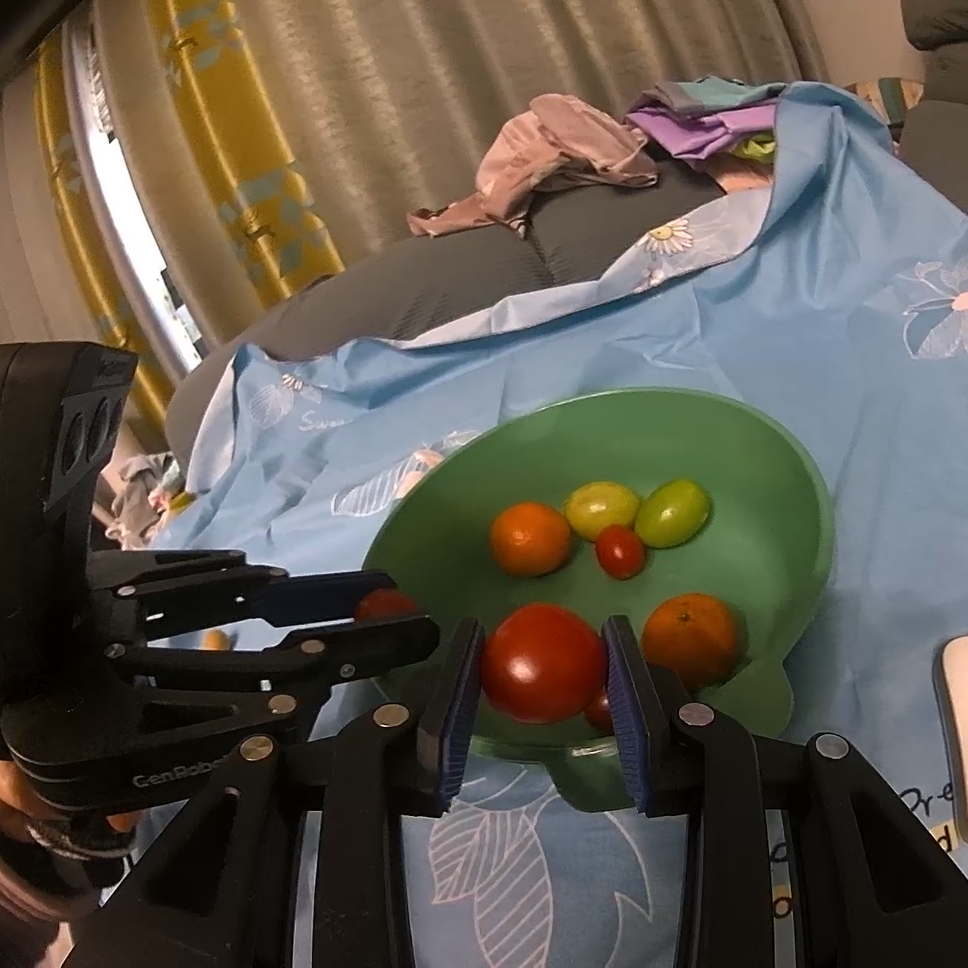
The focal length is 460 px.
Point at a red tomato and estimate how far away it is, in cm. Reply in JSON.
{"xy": [541, 660], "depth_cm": 10.1}
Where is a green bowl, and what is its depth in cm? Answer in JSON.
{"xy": [765, 546], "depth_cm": 21.2}
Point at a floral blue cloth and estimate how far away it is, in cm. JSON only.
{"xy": [839, 300], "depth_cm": 40.8}
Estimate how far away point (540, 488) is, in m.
0.28
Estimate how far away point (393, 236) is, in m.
0.88
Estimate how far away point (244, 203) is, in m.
0.72
